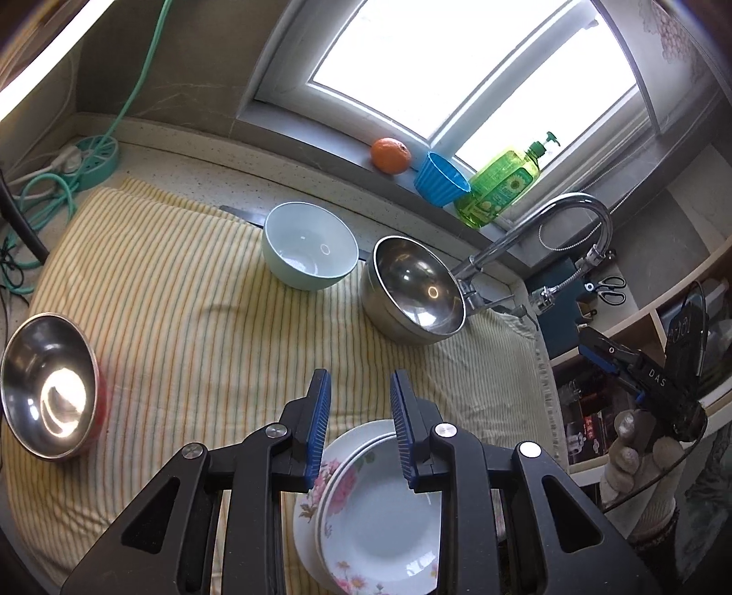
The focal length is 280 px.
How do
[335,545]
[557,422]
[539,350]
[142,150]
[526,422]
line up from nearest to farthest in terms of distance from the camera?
1. [335,545]
2. [142,150]
3. [526,422]
4. [557,422]
5. [539,350]

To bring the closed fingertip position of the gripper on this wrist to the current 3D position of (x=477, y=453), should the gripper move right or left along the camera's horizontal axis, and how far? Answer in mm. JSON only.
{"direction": "right", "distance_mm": 32}

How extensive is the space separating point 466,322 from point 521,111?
1.698ft

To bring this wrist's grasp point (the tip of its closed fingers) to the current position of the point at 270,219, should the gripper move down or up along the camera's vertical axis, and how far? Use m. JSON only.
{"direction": "up", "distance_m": 0.124}

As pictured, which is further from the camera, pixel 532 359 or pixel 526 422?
pixel 532 359

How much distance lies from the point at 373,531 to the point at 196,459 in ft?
0.745

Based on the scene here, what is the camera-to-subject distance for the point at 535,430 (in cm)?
43.8

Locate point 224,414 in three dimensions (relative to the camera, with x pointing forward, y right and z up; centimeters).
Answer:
(21.2, -11.9, -9.6)

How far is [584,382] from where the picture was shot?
0.538 metres

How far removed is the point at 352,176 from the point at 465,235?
0.958 feet

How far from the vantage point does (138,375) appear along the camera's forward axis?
0.592 feet

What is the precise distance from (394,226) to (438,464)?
0.515 metres

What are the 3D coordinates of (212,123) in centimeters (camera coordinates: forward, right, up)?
(33.0, -23.4, 28.5)

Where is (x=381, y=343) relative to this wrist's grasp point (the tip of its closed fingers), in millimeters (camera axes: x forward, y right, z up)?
(209, 25, -12)

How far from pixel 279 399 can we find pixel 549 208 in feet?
1.401

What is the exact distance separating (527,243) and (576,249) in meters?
0.155

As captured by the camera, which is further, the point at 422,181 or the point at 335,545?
the point at 422,181

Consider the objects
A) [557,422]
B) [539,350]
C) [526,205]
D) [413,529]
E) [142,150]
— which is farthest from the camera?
[526,205]

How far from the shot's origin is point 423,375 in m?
0.353

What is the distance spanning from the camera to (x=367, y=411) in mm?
288

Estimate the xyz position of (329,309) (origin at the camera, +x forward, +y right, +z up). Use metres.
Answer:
(0.326, -0.037, -0.005)

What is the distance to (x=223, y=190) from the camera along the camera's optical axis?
368 mm

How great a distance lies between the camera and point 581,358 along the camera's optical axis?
1.740 feet

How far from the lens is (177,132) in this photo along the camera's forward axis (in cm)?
31.6

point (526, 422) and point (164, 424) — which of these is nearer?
point (164, 424)

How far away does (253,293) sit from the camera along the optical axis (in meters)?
0.281

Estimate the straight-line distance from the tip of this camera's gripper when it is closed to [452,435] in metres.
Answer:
0.063
